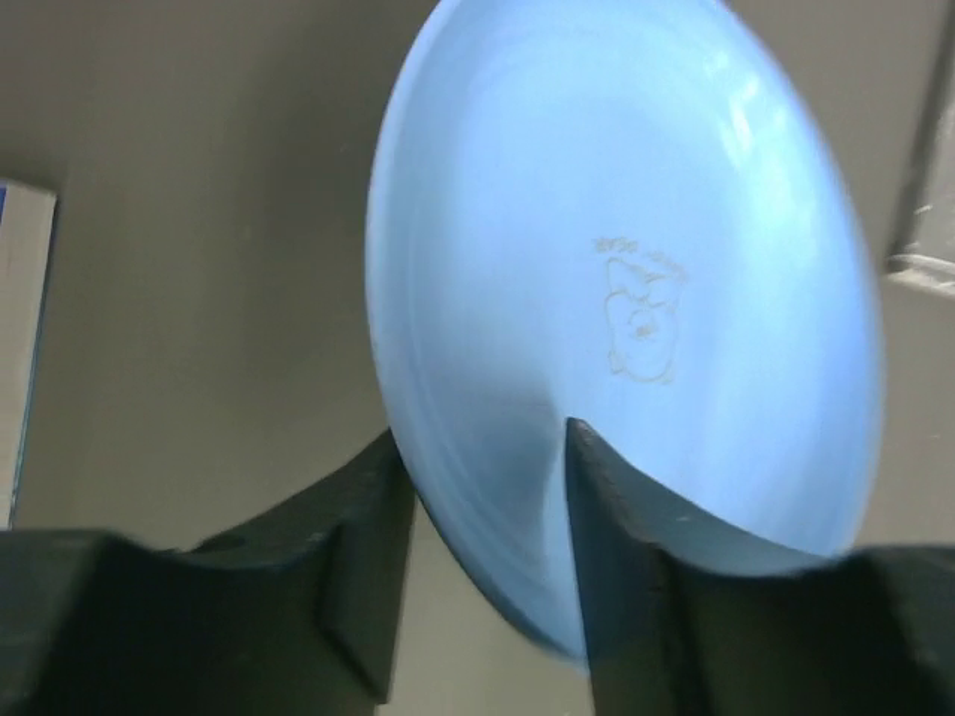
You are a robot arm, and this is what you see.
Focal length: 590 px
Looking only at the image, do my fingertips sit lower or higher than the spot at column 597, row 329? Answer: lower
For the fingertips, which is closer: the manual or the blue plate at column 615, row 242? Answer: blue plate
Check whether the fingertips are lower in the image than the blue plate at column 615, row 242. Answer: yes
